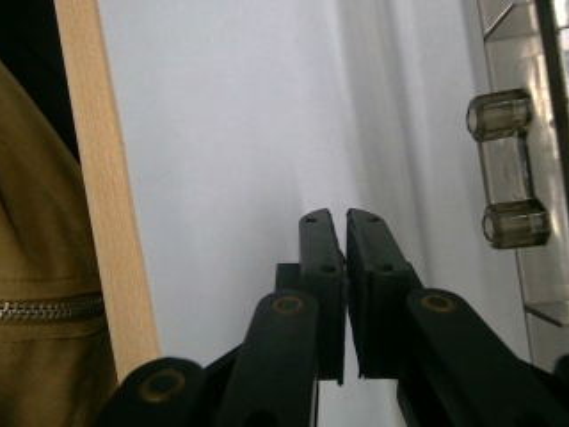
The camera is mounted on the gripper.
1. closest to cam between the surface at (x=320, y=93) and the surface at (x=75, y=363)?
The surface at (x=320, y=93), it seems.
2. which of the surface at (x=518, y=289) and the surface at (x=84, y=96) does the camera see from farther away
Farther: the surface at (x=84, y=96)
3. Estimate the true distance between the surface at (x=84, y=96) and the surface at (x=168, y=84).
Just about 4.5 cm.
